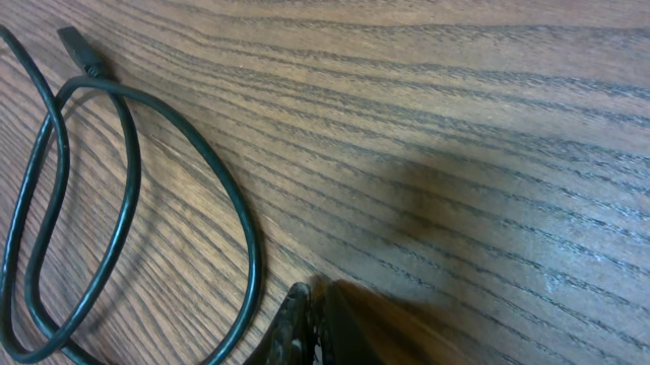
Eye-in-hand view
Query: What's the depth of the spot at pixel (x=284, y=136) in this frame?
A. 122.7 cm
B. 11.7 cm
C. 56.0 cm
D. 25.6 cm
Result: B. 11.7 cm
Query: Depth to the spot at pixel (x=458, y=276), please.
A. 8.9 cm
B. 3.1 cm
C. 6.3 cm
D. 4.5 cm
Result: A. 8.9 cm
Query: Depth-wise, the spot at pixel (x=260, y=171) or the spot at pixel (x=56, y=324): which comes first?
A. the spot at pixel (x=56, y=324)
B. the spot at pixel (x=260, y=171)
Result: B. the spot at pixel (x=260, y=171)
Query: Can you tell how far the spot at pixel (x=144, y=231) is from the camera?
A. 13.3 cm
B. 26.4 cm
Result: A. 13.3 cm
